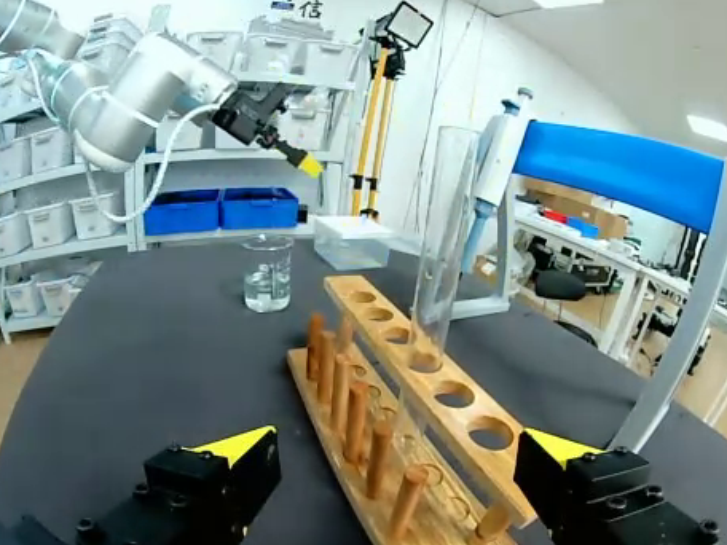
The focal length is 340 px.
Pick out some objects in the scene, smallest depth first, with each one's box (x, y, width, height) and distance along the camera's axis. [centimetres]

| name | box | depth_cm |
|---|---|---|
| glass beaker | [242, 234, 51, 78] | 37.2 |
| clear plastic box | [314, 217, 81, 54] | 54.1 |
| white storage bin | [242, 35, 61, 38] | 122.9 |
| white storage bin | [156, 113, 46, 38] | 123.2 |
| blue plastic bin | [143, 190, 77, 46] | 137.0 |
| white storage bin | [305, 40, 52, 44] | 140.1 |
| white storage bin | [277, 108, 53, 42] | 147.8 |
| blue plastic bin | [220, 188, 78, 41] | 149.4 |

